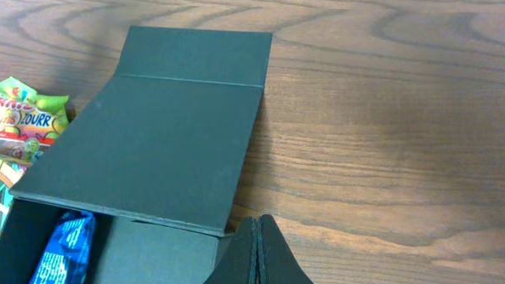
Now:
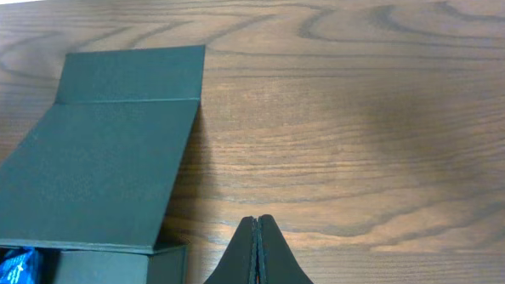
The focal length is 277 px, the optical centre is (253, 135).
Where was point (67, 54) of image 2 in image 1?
[131, 27]
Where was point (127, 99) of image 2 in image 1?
[188, 79]
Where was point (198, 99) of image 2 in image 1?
[262, 86]
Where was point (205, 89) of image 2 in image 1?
[269, 78]
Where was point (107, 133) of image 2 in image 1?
[170, 110]
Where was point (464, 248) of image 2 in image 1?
out of view
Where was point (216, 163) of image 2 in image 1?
[276, 154]
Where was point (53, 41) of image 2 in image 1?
[117, 12]
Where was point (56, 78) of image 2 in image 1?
[118, 49]
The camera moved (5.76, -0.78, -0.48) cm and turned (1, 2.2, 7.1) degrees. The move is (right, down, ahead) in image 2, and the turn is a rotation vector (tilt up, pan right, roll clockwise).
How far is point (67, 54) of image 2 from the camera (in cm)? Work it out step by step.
In image 1: (131, 27)
Lens distortion: small
With the camera's turn undone = (131, 27) rotated by (-1, -2.2, -7.1) degrees = (107, 47)
Disparity in x = 107 - 67 = 40 px
Pixels from centre = 107 - 253 = -146 px
Depth = (focal length · move right - pixels from centre · move ahead) / disparity = (277 · 5.76 - (-146) · (-0.48)) / 40 = (1595.52 - 70.08) / 40 = 1525.44 / 40 = 38.1 cm
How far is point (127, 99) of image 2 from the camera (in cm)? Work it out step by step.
In image 1: (188, 79)
Lens distortion: small
With the camera's turn undone = (188, 79) rotated by (-1, -2.2, -7.1) degrees = (171, 93)
Disparity in x = 171 - 127 = 44 px
Pixels from centre = 171 - 253 = -82 px
Depth = (focal length · move right - pixels from centre · move ahead) / disparity = (277 · 5.76 - (-82) · (-0.48)) / 44 = (1595.52 - 39.36) / 44 = 1556.16 / 44 = 35.4 cm
